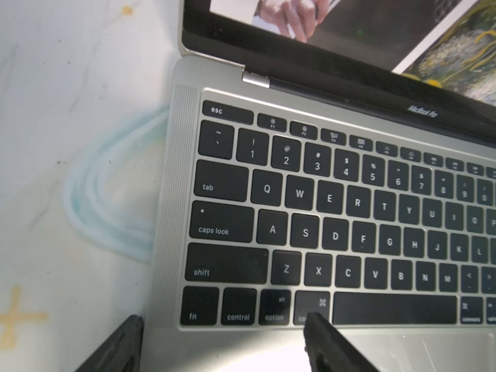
Between the laptop and the trackpad, the end effector is closest to the laptop.
